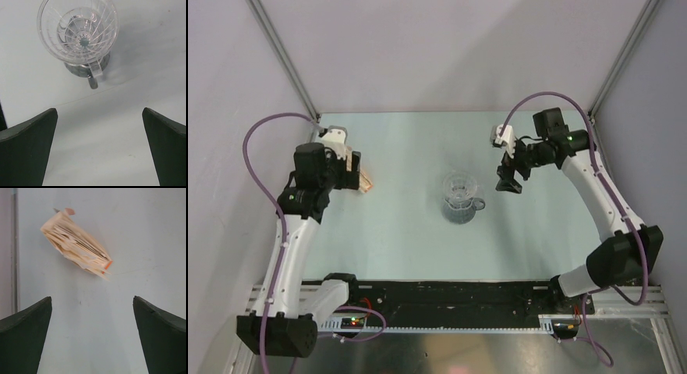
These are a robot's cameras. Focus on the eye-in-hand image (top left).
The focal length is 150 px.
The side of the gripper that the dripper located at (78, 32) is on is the left.
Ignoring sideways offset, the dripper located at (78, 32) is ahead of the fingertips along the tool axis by 166 mm.
